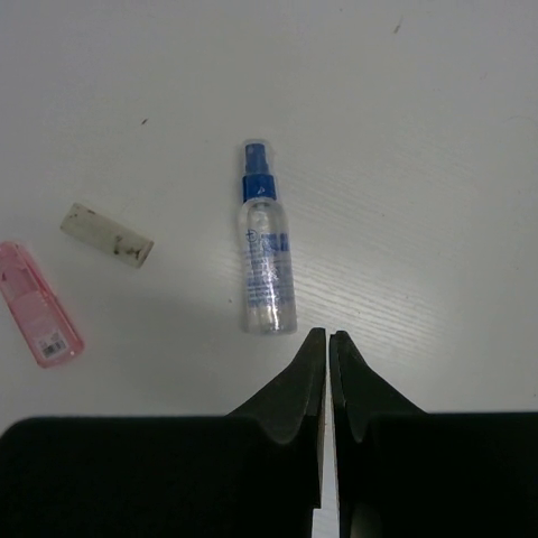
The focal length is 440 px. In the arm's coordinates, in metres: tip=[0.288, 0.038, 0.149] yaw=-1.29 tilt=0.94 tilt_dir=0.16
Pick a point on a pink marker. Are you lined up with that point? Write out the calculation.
Pink marker: at (37, 305)
Going straight down, the gripper lands at: (293, 324)
Gap right in the picture ≈ -0.161 m
Gap up in the picture ≈ 0.013 m
Picture right, in the arm's axes = (cos(yaw), sin(yaw)) = (cos(-1.29), sin(-1.29)) = (0.277, -0.961)
Picture up, in the arm's axes = (-sin(yaw), cos(yaw)) = (0.961, 0.277)
Move = gap right × picture right + gap up × picture up = -0.161 × (0.277, -0.961) + 0.013 × (0.961, 0.277) = (-0.032, 0.158) m
Goal = tip + move = (0.288, 0.038) + (-0.032, 0.158) = (0.256, 0.196) m
Length of the move = √((-0.032)² + 0.158²) = 0.161 m
Lined up (within 0.02 m)? 0.161 ≥ 0.02, so no
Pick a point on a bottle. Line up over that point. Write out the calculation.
Bottle: at (266, 253)
Going straight down, the gripper lands at: (293, 324)
Gap right in the picture ≈ -0.018 m
Gap up in the picture ≈ 0.046 m
Picture right, in the arm's axes = (cos(yaw), sin(yaw)) = (cos(-1.29), sin(-1.29)) = (0.277, -0.961)
Picture up, in the arm's axes = (-sin(yaw), cos(yaw)) = (0.961, 0.277)
Move = gap right × picture right + gap up × picture up = -0.018 × (0.277, -0.961) + 0.046 × (0.961, 0.277) = (0.039, 0.030) m
Goal = tip + move = (0.288, 0.038) + (0.039, 0.030) = (0.327, 0.068) m
Length of the move = √(0.039² + 0.030²) = 0.049 m
Already lined up (within 0.02 m)? 0.049 ≥ 0.02, so no
